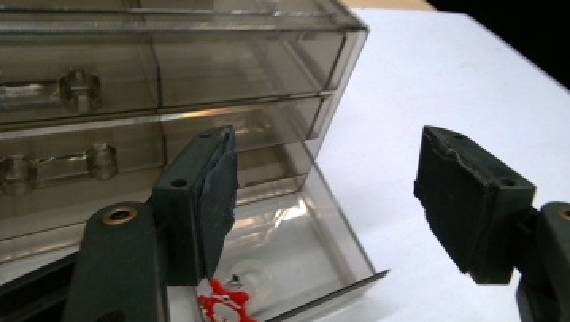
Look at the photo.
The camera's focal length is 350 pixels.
If I'm looking through this camera, how far away is pixel 5,251? [cm] Number only.
Answer: 15.1
Under 12 centimeters from the camera, pixel 454,126? Return a boolean.
Answer: false
Checking: how far is pixel 542,200 from my camera right now? [cm] Number only.
Answer: 25.0
Please tell me whether pixel 280,289 or pixel 297,67 is farther from the camera.
Answer: pixel 280,289
Estimate the camera's range to pixel 8,165. [cm] Number only.
Answer: 11.8
